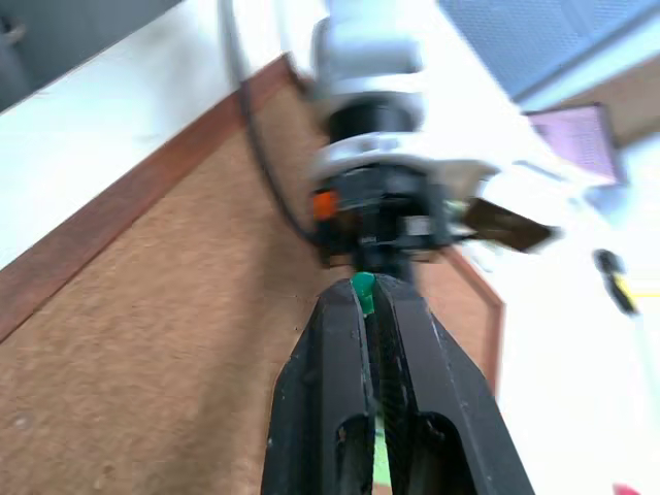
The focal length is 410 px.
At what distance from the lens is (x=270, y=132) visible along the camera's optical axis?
247 millimetres

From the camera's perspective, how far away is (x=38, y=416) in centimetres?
13.0

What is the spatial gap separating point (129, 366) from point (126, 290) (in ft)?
0.098

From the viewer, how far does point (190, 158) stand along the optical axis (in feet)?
0.668

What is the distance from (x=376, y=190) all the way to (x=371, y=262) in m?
0.028

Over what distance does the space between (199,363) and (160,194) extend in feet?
0.256

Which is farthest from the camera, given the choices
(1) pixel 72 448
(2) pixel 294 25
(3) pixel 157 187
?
(2) pixel 294 25

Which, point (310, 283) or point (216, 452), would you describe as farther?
point (310, 283)

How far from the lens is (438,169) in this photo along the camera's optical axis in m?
0.165

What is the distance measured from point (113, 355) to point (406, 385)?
0.128m

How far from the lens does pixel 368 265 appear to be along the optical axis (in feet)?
0.517

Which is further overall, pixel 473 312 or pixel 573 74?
pixel 573 74

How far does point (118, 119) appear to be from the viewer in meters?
0.190

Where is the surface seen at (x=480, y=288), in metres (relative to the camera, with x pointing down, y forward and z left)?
(0.036, 0.370, -0.141)

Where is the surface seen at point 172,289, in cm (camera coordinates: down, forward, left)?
(1.7, 17.4, 6.5)

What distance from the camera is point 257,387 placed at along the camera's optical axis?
0.184m

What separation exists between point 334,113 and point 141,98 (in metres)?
0.098

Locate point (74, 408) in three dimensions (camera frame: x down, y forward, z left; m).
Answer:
(0.054, 0.137, 0.085)

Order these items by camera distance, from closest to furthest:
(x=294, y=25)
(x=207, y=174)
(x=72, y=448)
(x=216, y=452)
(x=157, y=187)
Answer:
1. (x=72, y=448)
2. (x=216, y=452)
3. (x=157, y=187)
4. (x=207, y=174)
5. (x=294, y=25)

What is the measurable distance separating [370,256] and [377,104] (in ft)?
0.235

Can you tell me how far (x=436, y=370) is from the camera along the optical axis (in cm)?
6.4

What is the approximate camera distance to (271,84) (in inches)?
10.36
